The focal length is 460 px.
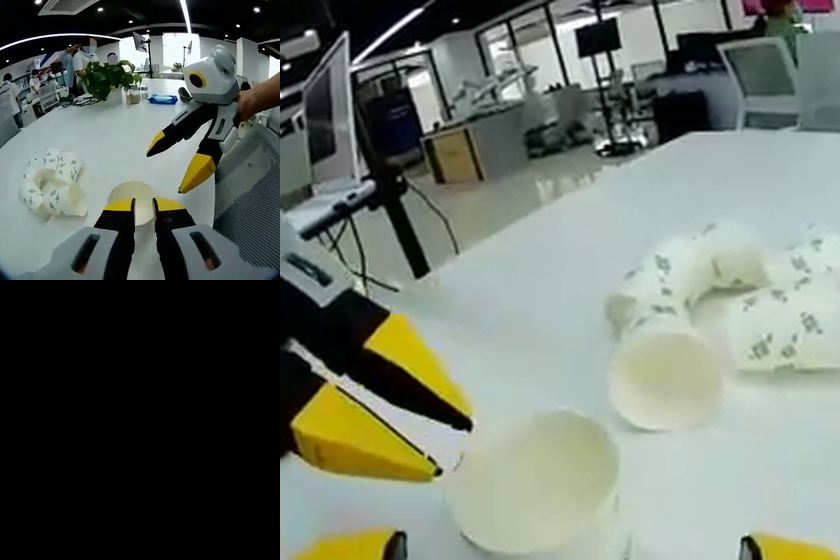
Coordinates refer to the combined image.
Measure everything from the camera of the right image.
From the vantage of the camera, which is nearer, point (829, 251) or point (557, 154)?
point (829, 251)

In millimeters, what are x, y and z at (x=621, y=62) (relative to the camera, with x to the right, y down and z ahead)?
(735, -2687, 5212)

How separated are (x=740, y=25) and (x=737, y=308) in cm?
568.0

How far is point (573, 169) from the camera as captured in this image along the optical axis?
4.466 metres

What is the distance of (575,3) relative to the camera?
517.5cm

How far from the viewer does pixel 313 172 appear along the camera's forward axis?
32.59 inches

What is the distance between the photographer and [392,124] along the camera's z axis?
216.30 inches

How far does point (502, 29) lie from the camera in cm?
543.0

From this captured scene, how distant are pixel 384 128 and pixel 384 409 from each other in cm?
588.6

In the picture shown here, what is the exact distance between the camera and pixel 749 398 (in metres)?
0.293

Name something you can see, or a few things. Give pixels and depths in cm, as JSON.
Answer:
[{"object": "single paper cup", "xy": [549, 506], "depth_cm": 17.1}]

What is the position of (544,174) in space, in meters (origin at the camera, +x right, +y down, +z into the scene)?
(-0.158, -1.075, 4.634)

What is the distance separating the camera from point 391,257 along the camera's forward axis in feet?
11.564

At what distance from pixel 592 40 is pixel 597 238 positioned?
4123 millimetres

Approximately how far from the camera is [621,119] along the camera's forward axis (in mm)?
4968

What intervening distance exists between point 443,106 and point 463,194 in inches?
62.25

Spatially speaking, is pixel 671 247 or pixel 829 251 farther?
pixel 671 247

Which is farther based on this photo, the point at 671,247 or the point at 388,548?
the point at 671,247
